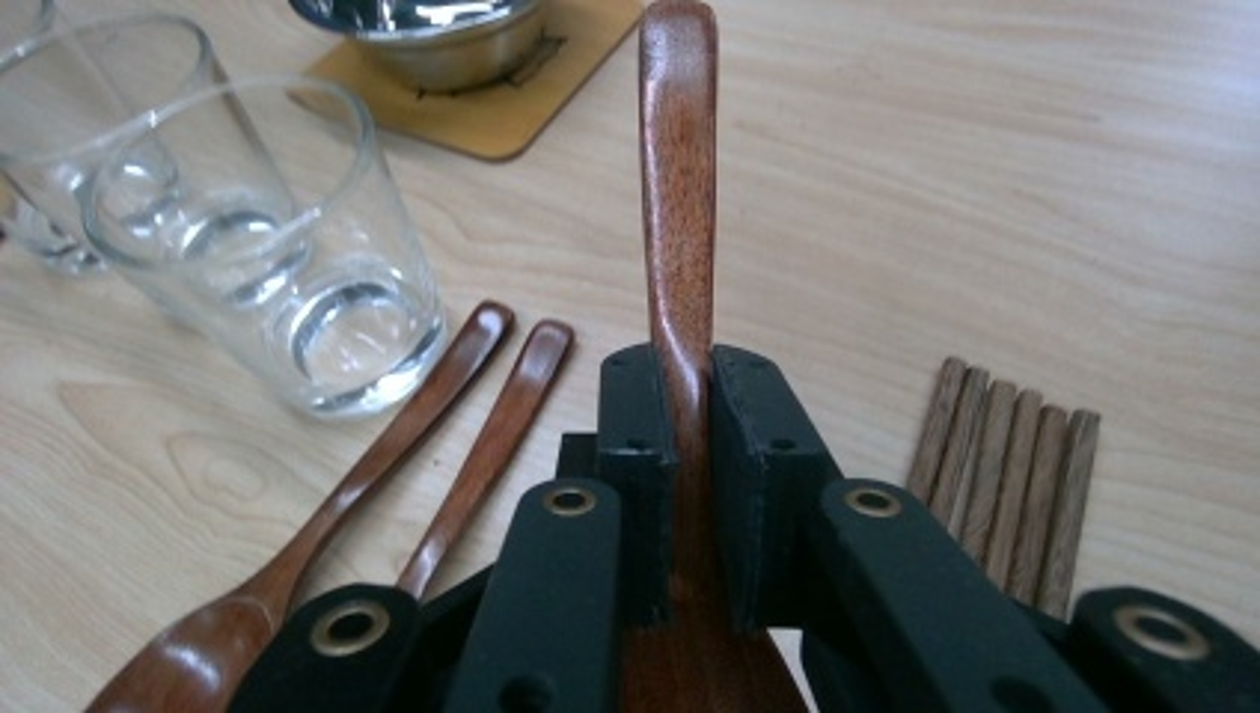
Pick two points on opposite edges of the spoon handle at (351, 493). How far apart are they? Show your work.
True size ≈ 11.4 cm
Endpoints: (264, 598), (507, 309)
Size in pixels = √((507 − 264)² + (598 − 309)²) = 378 px
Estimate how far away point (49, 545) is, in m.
0.201
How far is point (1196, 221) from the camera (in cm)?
23.8
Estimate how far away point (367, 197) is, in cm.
16.2
